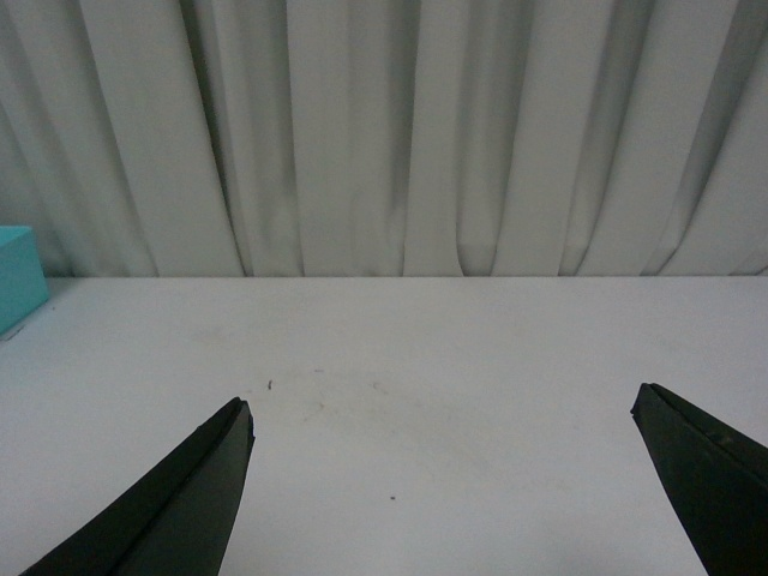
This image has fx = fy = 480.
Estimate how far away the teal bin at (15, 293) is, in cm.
60.3
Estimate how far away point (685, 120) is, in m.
0.536
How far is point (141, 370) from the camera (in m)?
0.515
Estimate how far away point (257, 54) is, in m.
0.519
